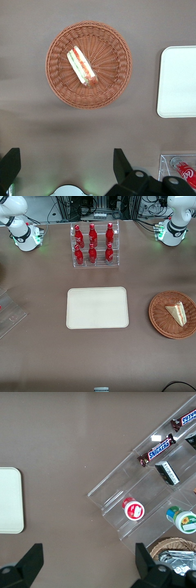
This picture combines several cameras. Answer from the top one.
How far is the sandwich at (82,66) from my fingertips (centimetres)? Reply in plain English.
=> From the fingertips, the distance to the sandwich at (82,66) comes to 36.2 cm.
